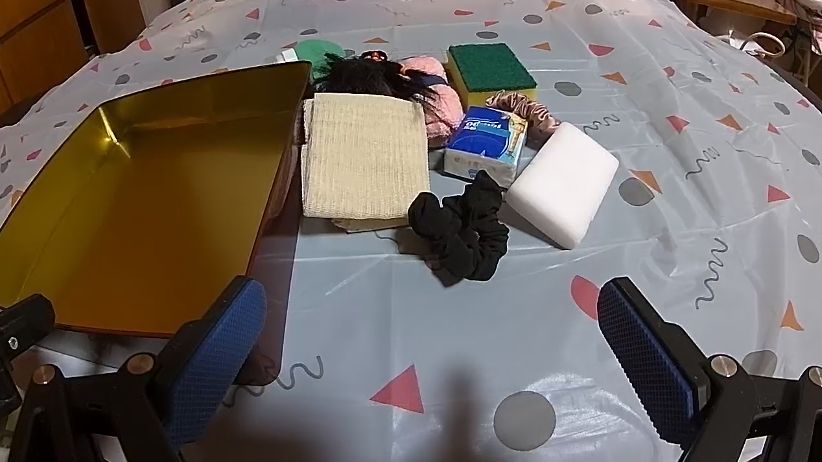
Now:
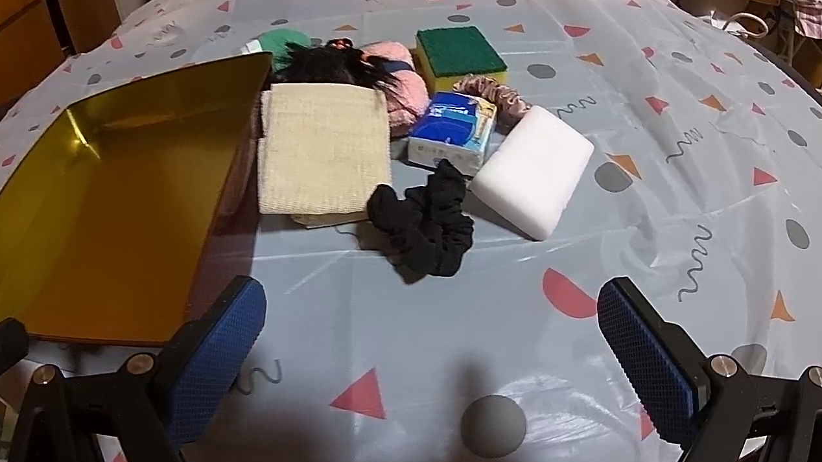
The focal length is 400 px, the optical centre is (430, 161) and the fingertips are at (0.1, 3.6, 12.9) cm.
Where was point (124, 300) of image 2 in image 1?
[157, 296]
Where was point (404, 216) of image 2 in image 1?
[445, 223]
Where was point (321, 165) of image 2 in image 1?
[363, 173]
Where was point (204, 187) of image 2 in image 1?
[241, 190]
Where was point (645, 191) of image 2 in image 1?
[666, 206]
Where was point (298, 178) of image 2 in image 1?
[341, 184]
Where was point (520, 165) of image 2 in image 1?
[551, 178]
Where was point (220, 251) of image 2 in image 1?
[265, 251]
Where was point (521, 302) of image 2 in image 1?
[550, 306]
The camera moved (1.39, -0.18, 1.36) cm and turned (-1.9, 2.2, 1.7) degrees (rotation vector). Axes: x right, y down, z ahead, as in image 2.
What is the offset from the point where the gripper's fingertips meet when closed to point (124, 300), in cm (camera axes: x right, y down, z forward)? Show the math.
Match in image 1: (157, 296)
Lens distortion: too large to triangulate
Estimated depth ≈ 18.9 cm
Right of the camera ≈ -19.7 cm
Down from the camera ≈ 9.0 cm
From the fingertips = (right, down, depth) - fingertips = (-19.7, 9.0, 18.9) - (0.1, 3.6, 12.9) = (-19.8, 5.4, 6.0) cm
Is that point where the fingertips would close? no
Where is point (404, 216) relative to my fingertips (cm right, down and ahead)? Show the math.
Match in image 1: (445, 223)
Lens distortion: small
Corrected for the turn = (445, 223) rotated by (1.9, -2.2, -1.7) degrees = (431, 209)
Shift in x = 431 - 404 = 27 px
Pixels from centre = 431 - 430 = 1 px
Depth = (focal length * move right - pixels from centre * move ahead) / shift = (400 * 1.39 - 1 * 1.36) / 27 = (556 - 1.36) / 27 = 554.64 / 27 = 20.5 cm
Right of the camera = (x - centre x) * depth / focal length = (404 - 430) * 20.5 / 400 = -1.3 cm
Down from the camera = (y - centre y) * depth / focal length = (216 - 161) * 20.5 / 400 = 2.8 cm
From the fingertips = (right, down, depth) - fingertips = (-1.3, 2.8, 20.5) - (0.1, 3.6, 12.9) = (-1.4, -0.8, 7.6) cm
Is that point where the fingertips would close? no
